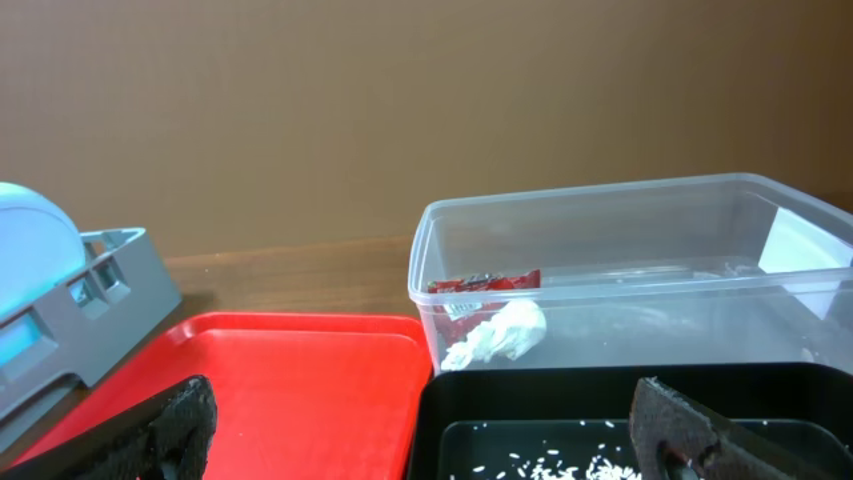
1. Measure the sideways offset of the black tray at 496,414 from the jaws. Round it. Say it as you would aloud.
Five centimetres right
2. vertical offset of the black tray at 496,414 from the tool axis in the gripper frame? Round it. Say it as you would aloud.
Seventeen centimetres down
3. Would the gripper still be short of the black tray at 496,414 after advancing 37 centimetres in the direction it points?
No
